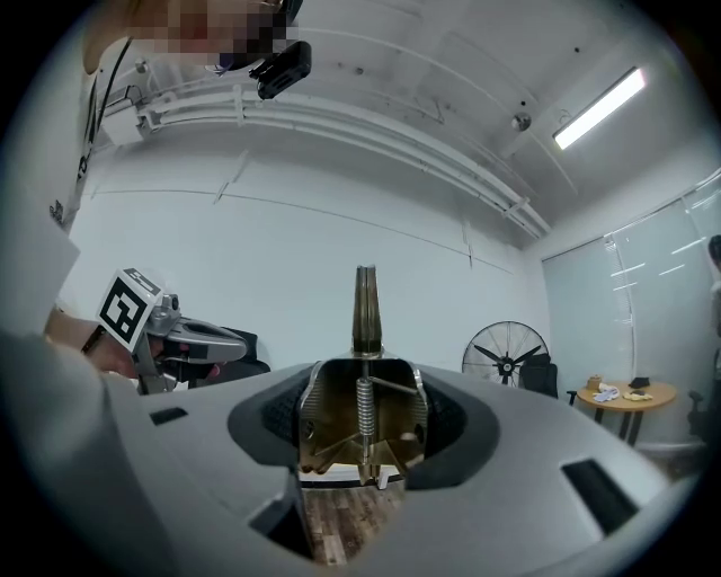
### What's nearer the camera in this picture, the spot at pixel 453,349 or the spot at pixel 501,247?
The nearer one is the spot at pixel 453,349.

### Quick one: depth of the spot at pixel 334,312? Report lengths in feet.
Depth: 4 ft.

### Range to the spot at pixel 348,314? Report lengths in feet.
The spot at pixel 348,314 sits about 4 ft away.

### Report the depth value at the spot at pixel 484,309. Report lengths in feet.
The camera is 5 ft from the spot at pixel 484,309.

### Tell me the distance between the camera and the spot at pixel 453,214. Report lengths in feet.
It's about 6 ft away.

### Find the distance between the spot at pixel 475,352 and the camera. Report lengths in feet.
Depth: 4 ft.

